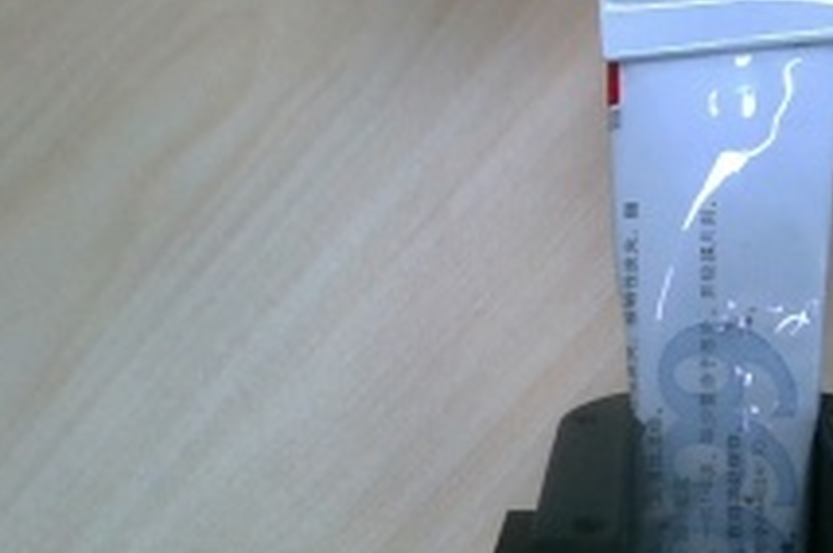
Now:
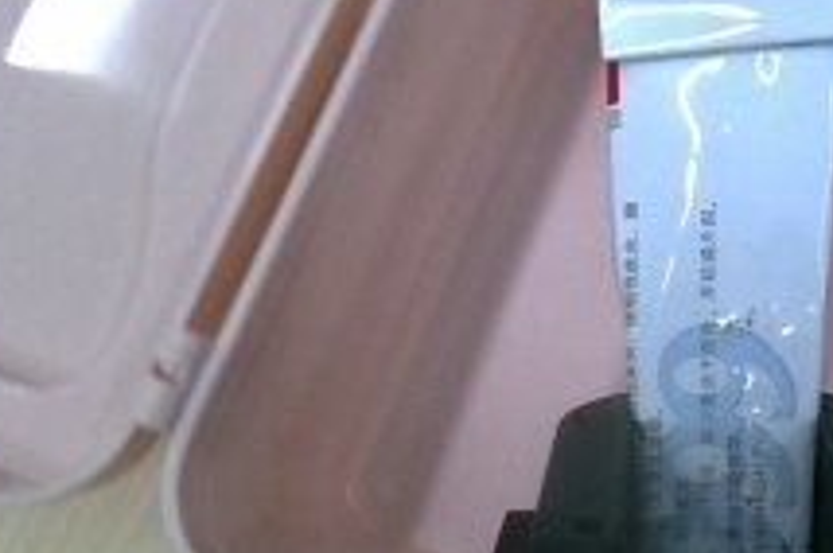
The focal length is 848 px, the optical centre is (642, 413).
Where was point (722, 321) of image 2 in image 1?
moved
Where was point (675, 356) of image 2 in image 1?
moved
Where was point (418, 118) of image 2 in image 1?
out of view
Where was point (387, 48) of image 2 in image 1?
out of view
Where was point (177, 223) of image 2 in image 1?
out of view
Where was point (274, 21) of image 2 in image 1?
out of view
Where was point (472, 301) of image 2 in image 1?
out of view
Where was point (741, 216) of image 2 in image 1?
moved
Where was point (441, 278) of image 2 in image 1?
out of view
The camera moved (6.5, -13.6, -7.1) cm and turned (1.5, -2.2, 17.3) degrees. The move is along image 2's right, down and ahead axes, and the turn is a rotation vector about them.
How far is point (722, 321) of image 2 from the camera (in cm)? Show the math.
Match in image 1: it moved, so can't triangulate
Depth ~ 9.2 cm
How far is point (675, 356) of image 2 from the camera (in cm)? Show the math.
Match in image 1: it moved, so can't triangulate
Depth ~ 9.3 cm
